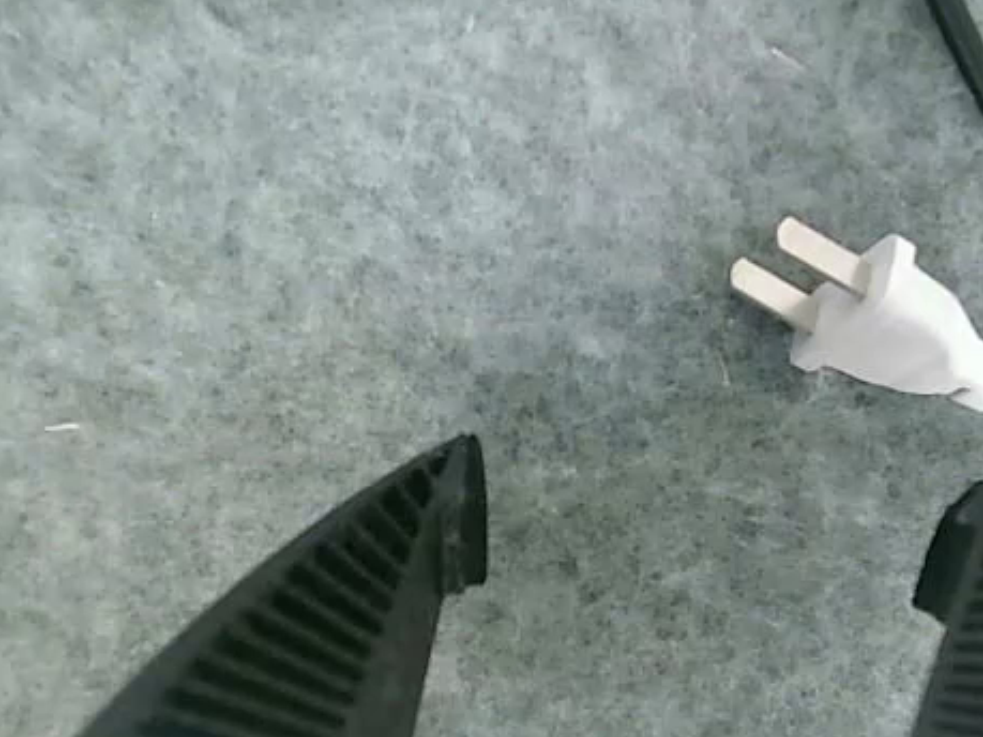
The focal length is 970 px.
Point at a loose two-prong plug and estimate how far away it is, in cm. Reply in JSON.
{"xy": [885, 318], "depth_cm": 14.1}
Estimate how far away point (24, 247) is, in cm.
13.9
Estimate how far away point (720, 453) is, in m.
0.16
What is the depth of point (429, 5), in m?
0.15
